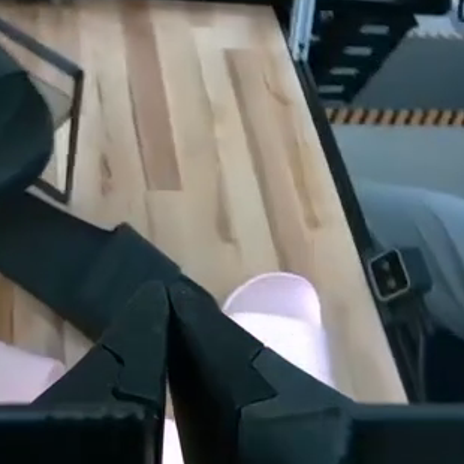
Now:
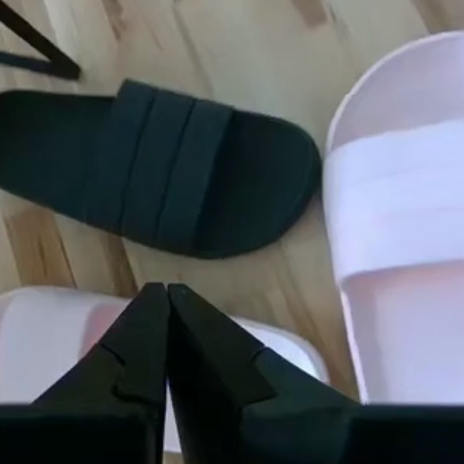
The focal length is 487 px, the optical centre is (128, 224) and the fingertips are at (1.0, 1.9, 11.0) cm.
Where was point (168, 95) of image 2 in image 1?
[147, 244]
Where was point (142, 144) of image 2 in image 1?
[124, 268]
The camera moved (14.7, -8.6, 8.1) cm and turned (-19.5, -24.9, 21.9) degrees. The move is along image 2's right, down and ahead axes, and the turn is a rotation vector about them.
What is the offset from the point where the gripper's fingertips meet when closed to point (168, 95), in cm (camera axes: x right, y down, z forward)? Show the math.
Same point in image 1: (147, 244)
Lens distortion: small
Without the rotation = (147, 244) rotated by (19.5, 24.9, -21.9) degrees = (353, 10)
Shift in x = 353 - 168 = 185 px
Pixels from centre = 353 - 128 = 225 px
Depth = (focal length · move right - pixels from centre · move ahead) / shift = (487 · 14.7 - 225 · 8.1) / 185 = (7158.9 - 1822.5) / 185 = 5336.4 / 185 = 28.8 cm
Right of the camera = (x - centre x) · depth / focal length = (168 - 128) · 28.8 / 487 = 2.4 cm
Down from the camera = (y - centre y) · depth / focal length = (95 - 224) · 28.8 / 487 = -7.6 cm
From the fingertips = (right, down, depth) - fingertips = (2.4, -7.6, 28.8) - (1.0, 1.9, 11.0) = (1.4, -9.5, 17.8) cm
Between the fingers? no
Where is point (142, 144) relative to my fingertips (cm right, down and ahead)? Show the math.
Same point in image 1: (124, 268)
Lens distortion: small
Without the rotation = (124, 268) rotated by (19.5, 24.9, -21.9) degrees = (334, 50)
Shift in x = 334 - 142 = 192 px
Pixels from centre = 334 - 128 = 206 px
Depth = (focal length · move right - pixels from centre · move ahead) / shift = (487 · 14.7 - 206 · 8.1) / 192 = (7158.9 - 1668.6) / 192 = 5490.3 / 192 = 28.6 cm
Right of the camera = (x - centre x) · depth / focal length = (142 - 128) · 28.6 / 487 = 0.8 cm
Down from the camera = (y - centre y) · depth / focal length = (144 - 224) · 28.6 / 487 = -4.7 cm
From the fingertips = (right, down, depth) - fingertips = (0.8, -4.7, 28.6) - (1.0, 1.9, 11.0) = (-0.2, -6.6, 17.6) cm
Between the fingers? no
